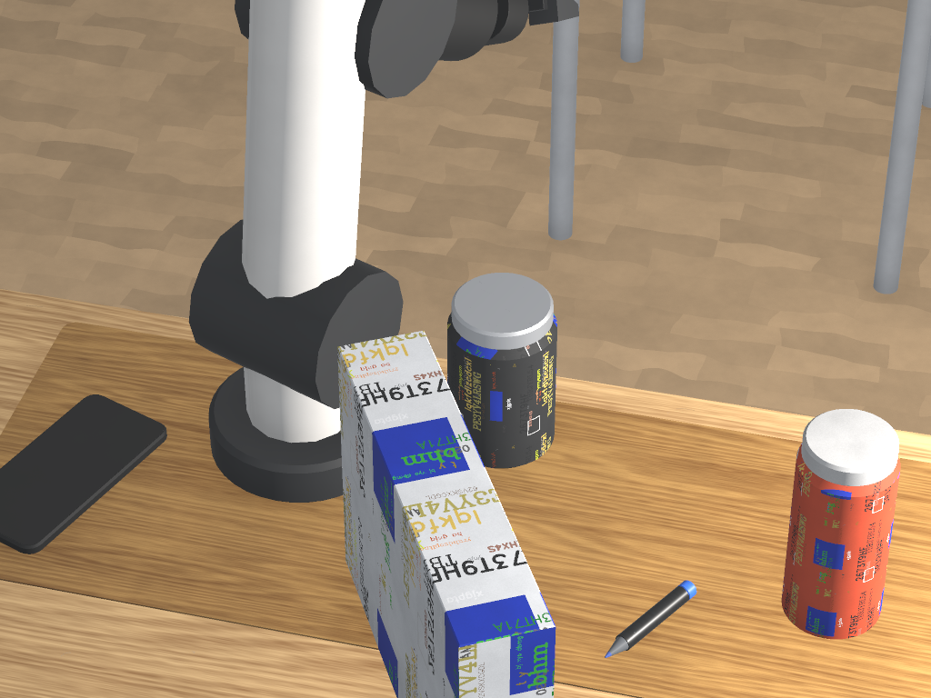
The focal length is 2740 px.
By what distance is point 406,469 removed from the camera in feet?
5.394

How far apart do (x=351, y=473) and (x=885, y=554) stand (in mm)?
347

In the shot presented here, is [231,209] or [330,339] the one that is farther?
[231,209]

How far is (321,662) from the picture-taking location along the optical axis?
70.27 inches

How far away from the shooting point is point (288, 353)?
1819mm

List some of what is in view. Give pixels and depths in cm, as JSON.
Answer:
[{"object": "jar", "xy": [841, 523], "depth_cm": 172.4}, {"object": "box", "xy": [433, 535], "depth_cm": 160.0}]

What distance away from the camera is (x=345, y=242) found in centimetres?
181.2

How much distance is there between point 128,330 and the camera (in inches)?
80.53

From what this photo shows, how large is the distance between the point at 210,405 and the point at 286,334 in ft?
0.457

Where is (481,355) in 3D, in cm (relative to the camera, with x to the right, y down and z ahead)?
(1.1, 0.5, 185.7)

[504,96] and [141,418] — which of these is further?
[504,96]

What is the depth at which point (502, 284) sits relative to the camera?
188.5 centimetres

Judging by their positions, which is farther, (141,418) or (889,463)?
(141,418)

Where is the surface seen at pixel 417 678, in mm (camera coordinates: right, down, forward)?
(-29, 201, 1673)

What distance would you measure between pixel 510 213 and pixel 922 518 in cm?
138.3

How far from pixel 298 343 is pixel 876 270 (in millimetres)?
1405

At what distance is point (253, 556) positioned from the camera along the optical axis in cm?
185.8

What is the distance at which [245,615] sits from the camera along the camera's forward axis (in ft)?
5.956
